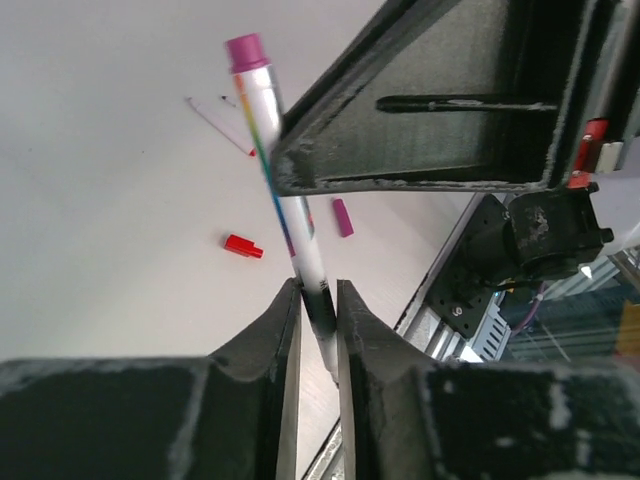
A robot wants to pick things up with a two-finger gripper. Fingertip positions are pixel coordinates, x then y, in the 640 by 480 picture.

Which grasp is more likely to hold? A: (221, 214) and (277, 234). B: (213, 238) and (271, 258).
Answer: B

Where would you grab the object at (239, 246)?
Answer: [[237, 266], [248, 232]]

